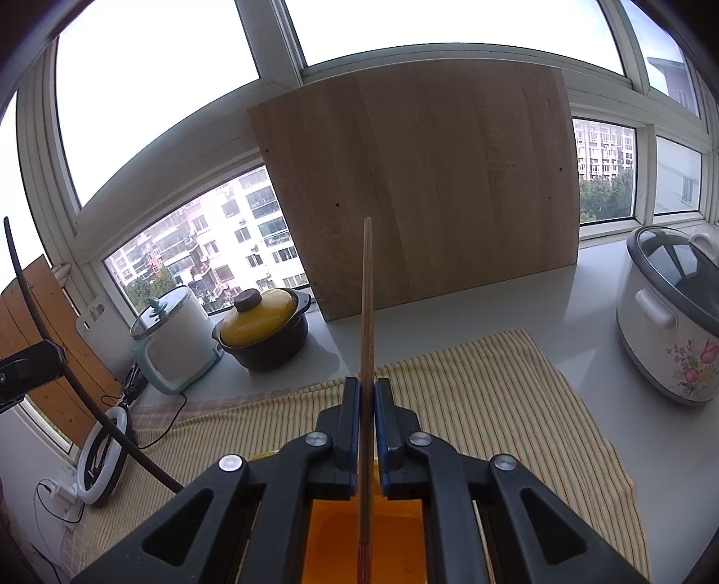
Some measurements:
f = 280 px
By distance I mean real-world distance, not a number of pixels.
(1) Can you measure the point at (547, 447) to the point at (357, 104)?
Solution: 0.508 metres.
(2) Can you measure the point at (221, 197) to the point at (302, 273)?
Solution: 0.245 metres.
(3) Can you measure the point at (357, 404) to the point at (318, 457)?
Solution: 0.030 metres.
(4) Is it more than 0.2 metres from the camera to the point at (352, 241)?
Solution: Yep.
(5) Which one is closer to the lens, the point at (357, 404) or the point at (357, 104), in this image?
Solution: The point at (357, 404).
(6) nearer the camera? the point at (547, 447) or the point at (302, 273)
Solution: The point at (547, 447).
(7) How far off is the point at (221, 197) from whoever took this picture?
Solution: 0.480 metres.
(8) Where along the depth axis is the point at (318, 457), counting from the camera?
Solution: 0.073 metres.
